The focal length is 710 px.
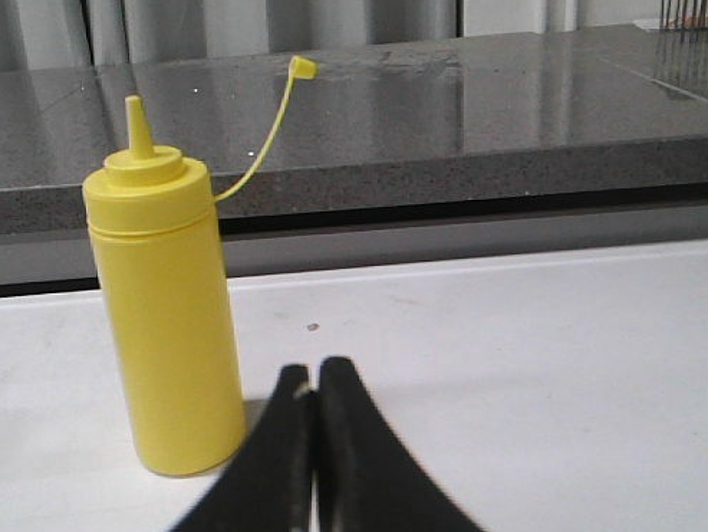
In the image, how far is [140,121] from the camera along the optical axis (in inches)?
12.52

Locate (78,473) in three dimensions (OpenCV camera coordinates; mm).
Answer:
(-157, 118, 405)

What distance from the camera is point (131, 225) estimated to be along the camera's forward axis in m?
0.315

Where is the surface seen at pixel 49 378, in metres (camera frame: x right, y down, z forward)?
(-0.210, 0.078, 0.487)

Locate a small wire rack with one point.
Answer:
[707,0]

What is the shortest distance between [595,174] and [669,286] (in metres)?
0.106

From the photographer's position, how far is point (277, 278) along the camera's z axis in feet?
1.963

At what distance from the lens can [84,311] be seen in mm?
566

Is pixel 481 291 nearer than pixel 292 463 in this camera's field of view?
No

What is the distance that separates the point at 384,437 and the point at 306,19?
3.865ft

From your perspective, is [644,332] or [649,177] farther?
[649,177]

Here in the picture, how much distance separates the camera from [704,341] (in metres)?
0.495

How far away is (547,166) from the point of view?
0.586 metres

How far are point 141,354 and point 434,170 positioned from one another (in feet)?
1.030

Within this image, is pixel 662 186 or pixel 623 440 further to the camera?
pixel 662 186

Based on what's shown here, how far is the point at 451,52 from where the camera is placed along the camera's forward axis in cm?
101.8

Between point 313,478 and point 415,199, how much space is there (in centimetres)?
51.1

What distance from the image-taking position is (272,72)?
0.976 m
